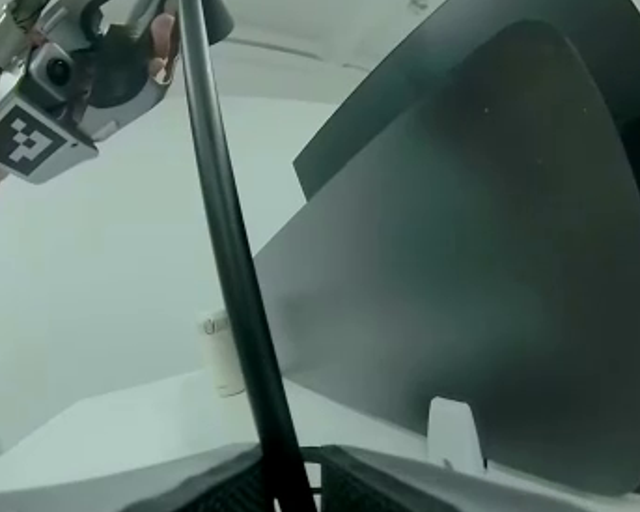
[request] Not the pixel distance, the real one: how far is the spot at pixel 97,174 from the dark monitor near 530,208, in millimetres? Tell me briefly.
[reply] About 2009 mm.
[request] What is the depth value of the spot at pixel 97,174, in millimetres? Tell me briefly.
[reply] It's 1433 mm away.
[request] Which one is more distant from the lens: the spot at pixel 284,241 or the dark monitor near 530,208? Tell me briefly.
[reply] It's the spot at pixel 284,241.
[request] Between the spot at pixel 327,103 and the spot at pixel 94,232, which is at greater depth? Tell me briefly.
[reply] The more distant is the spot at pixel 327,103.
